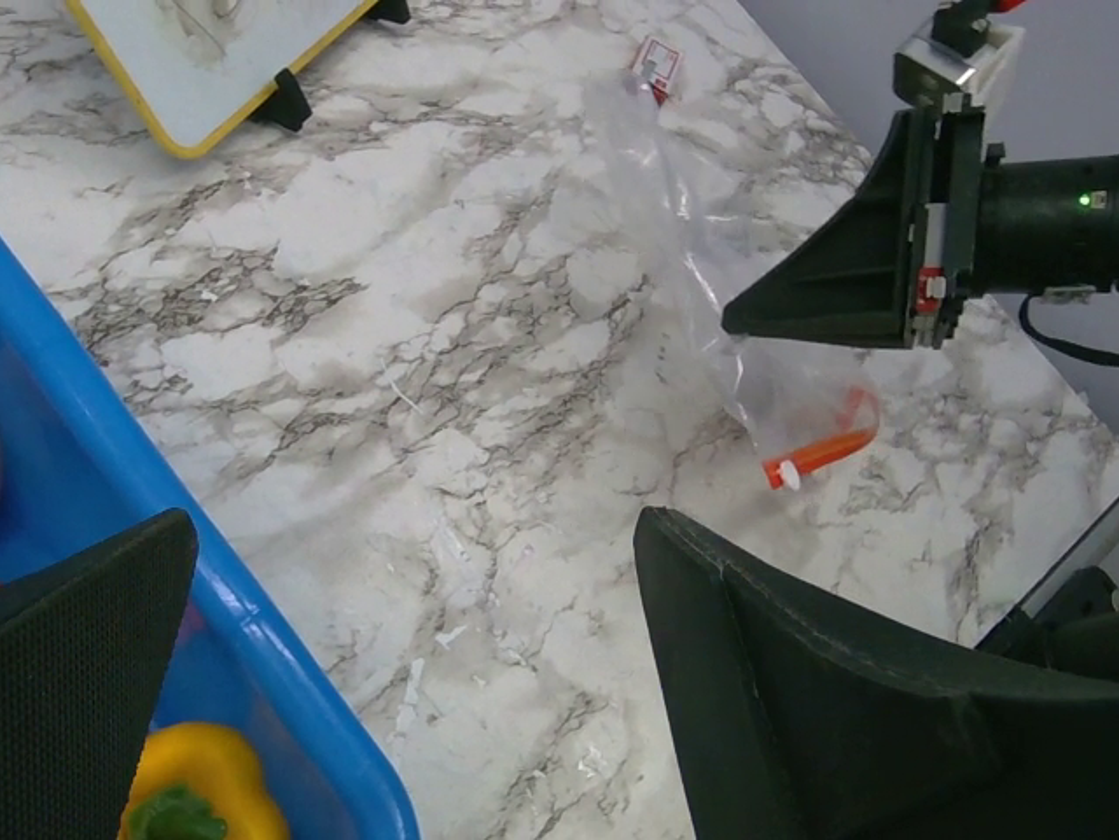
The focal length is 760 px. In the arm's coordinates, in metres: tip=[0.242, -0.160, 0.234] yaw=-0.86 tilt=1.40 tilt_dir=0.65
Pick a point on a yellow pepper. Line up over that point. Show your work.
Yellow pepper: at (201, 797)
Where the gripper would land: (271, 708)
Gap right in the image ≈ -0.027 m
Gap up in the image ≈ -0.041 m
Image right, in the arm's axes = (cos(yaw), sin(yaw)) = (cos(-0.86), sin(-0.86)) = (0.652, -0.758)
Image up, in the arm's axes = (-sin(yaw), cos(yaw)) = (0.758, 0.652)
Move = gap right × image right + gap up × image up = -0.027 × (0.652, -0.758) + (-0.041) × (0.758, 0.652) = (-0.049, -0.006) m
New position = tip + move = (0.242, -0.160) + (-0.049, -0.006) = (0.193, -0.166) m
Distance to move = √((-0.049)² + (-0.006)²) = 0.049 m
Lined up before the move (within 0.02 m)? 0.049 ≥ 0.02, so no
